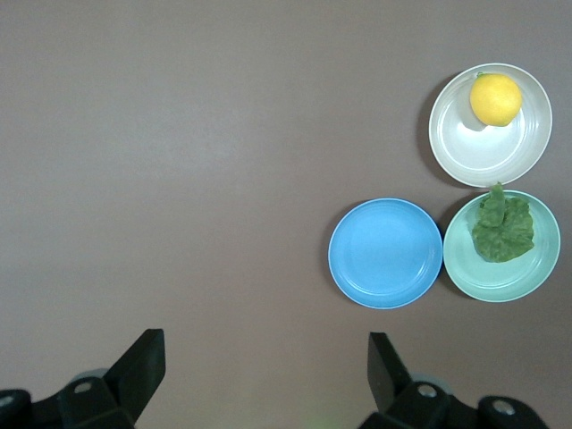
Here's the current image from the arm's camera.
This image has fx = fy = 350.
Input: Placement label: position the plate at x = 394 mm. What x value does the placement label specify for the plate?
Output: The placement label specifies an x value of 394 mm.
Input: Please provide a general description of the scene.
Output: Three round plates, coloured white, blue and pale green, are arranged on the right side of a plain grey surface. A yellow lemon rests on the white plate, a leafy green item rests on the pale green plate, and the blue plate is empty. Two black gripper parts are visible along the bottom edge.
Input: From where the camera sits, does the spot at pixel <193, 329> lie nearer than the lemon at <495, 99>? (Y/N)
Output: N
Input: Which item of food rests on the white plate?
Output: A yellow lemon.
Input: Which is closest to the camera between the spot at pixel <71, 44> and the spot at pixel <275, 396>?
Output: the spot at pixel <71, 44>
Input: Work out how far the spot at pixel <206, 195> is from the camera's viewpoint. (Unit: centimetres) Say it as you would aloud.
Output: sixty-two centimetres
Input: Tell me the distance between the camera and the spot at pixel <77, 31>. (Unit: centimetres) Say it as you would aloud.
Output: fifty-eight centimetres
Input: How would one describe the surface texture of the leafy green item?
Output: Crinkled and veined.
